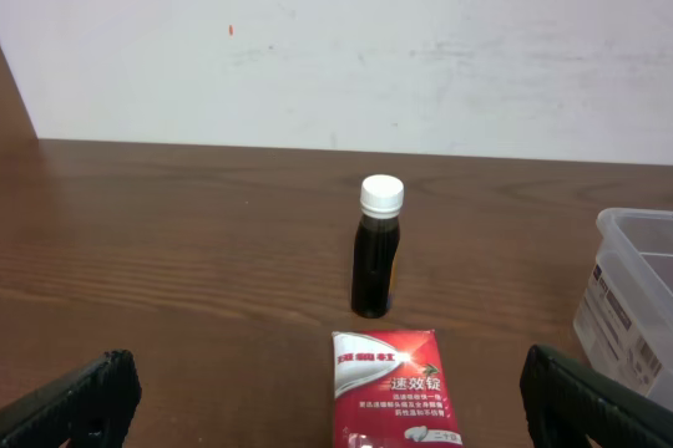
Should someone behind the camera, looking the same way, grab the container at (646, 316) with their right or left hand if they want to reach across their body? left
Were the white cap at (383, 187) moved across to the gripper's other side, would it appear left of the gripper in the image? yes
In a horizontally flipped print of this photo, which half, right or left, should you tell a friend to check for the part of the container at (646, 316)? left
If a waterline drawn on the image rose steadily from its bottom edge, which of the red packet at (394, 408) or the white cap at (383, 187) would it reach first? the red packet
